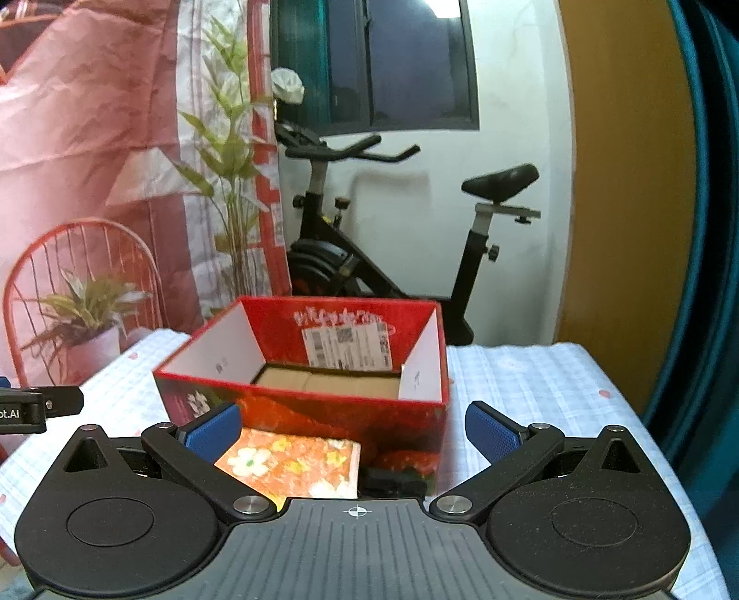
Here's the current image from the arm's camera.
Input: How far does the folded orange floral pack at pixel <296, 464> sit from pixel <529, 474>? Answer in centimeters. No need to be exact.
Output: 24
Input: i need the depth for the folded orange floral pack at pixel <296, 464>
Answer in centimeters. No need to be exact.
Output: 27
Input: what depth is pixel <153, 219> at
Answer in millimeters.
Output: 686
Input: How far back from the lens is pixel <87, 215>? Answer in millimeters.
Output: 526
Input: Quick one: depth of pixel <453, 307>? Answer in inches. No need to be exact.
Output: 43
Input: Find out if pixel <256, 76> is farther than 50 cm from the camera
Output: yep
